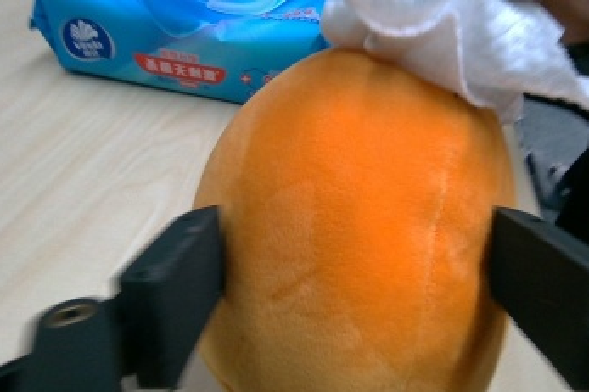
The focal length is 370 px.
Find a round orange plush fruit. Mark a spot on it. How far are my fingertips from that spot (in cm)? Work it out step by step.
Where the fingertips would meet: pixel (353, 228), depth: about 11.4 cm
Round orange plush fruit: pixel (353, 230), depth: about 7.9 cm
Forward = object depth - fingertip depth = 7.9 - 11.4 = -3.5 cm
Right of the fingertips: about -0.3 cm
Down from the fingertips: about -0.2 cm
Total distance = sqrt(forward^2 + right^2 + down^2) = sqrt((-3.5)^2 + (-0.3)^2 + (-0.2)^2) = 3.5 cm
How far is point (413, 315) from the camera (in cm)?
7.8
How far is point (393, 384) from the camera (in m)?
0.08
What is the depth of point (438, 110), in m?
0.09
